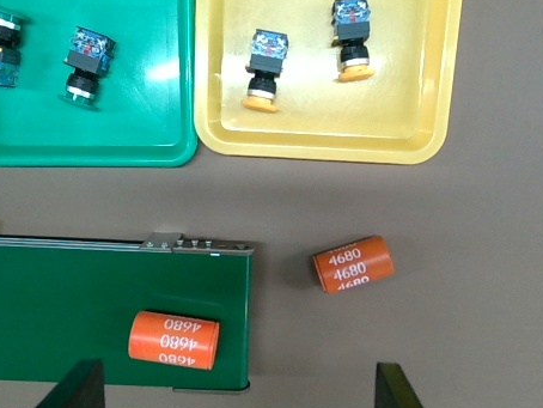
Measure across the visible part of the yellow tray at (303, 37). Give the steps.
Physical size ≈ 26.2 cm
Endpoints: (197, 36), (456, 40)
Size in pixels = √((456 − 197)² + (40 − 36)²) = 259 px
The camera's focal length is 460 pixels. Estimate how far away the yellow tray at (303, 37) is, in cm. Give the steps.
Distance = focal length × physical size / size in pixels = 460 × 26.2 / 259 = 46.5 cm
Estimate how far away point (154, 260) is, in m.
0.467
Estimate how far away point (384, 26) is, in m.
0.489
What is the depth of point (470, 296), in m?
0.545
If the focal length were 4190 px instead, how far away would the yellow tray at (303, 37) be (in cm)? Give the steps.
Distance = focal length × physical size / size in pixels = 4190 × 26.2 / 259 = 423.9 cm
